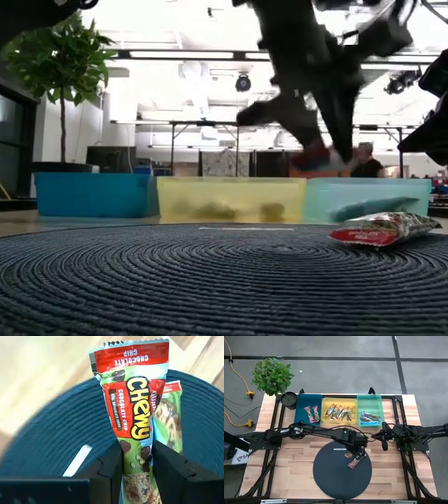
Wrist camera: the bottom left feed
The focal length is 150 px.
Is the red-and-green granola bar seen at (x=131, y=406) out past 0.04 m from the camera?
yep
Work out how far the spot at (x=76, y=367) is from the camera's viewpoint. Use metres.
Somewhere near 0.165 m.
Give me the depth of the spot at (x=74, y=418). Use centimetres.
The depth is 17.0 cm.
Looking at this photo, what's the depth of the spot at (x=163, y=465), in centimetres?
Roughly 7.7 cm.
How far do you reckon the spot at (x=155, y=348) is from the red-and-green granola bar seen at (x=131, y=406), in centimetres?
~3.3 cm
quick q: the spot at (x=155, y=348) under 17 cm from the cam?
yep
